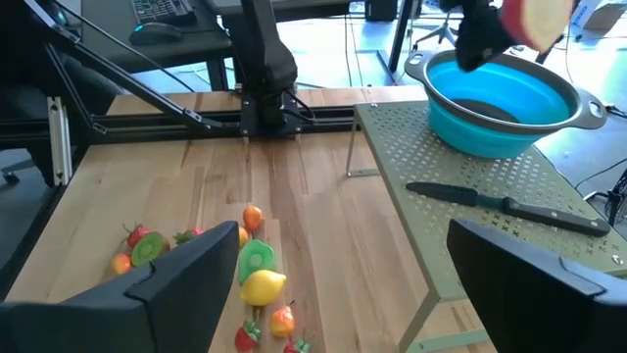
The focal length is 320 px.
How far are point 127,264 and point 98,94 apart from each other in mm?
487

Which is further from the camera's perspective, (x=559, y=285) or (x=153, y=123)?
(x=153, y=123)

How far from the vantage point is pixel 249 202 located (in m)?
0.547

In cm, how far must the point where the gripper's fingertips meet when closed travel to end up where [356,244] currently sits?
40.4

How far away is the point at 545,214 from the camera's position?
349 mm

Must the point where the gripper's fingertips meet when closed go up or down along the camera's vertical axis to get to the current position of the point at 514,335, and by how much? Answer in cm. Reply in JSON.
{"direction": "down", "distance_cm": 2.0}

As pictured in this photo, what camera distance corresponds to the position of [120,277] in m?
0.064

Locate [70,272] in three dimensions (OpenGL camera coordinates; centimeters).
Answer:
(-34.9, -13.4, -43.6)

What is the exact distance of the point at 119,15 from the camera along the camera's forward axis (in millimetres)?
900

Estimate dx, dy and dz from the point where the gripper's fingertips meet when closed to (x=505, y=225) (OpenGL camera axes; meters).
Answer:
(0.195, -0.036, -0.239)

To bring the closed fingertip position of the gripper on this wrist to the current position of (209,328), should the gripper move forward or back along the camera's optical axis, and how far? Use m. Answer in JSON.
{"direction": "back", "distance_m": 0.027}

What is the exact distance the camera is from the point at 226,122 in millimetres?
702

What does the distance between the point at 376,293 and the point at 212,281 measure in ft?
1.317

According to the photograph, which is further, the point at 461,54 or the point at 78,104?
the point at 78,104

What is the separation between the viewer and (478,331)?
0.411 m

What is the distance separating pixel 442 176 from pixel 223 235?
0.356m

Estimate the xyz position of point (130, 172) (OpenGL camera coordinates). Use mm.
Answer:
(-350, 8, -581)

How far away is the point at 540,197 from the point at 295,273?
33.1 cm

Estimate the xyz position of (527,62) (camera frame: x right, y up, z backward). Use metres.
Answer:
(0.304, 0.167, -0.459)

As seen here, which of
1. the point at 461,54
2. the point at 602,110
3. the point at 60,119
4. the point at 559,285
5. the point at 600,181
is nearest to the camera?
the point at 559,285

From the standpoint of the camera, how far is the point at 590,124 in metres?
0.354

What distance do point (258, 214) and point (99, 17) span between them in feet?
2.745

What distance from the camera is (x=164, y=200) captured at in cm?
53.9

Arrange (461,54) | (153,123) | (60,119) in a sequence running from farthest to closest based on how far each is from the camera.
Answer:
(153,123)
(60,119)
(461,54)

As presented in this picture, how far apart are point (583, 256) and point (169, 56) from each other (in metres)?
0.904

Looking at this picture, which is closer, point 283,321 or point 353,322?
point 283,321

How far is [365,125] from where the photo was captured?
467 mm
